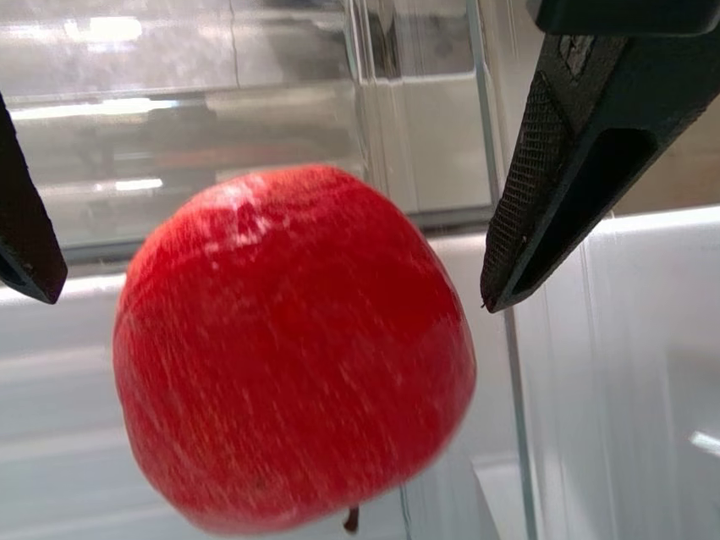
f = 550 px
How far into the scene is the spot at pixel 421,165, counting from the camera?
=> 24.2 centimetres
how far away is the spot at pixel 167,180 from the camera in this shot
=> 21.9 centimetres
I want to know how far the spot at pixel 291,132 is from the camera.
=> 22.9 centimetres
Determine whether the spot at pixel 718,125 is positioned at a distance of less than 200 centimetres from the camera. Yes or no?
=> Yes
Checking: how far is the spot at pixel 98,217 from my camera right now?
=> 21.4 centimetres
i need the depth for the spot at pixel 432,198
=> 24.4 centimetres
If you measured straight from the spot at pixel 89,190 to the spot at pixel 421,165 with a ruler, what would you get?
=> 14.1 centimetres
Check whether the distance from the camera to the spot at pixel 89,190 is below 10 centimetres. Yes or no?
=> No
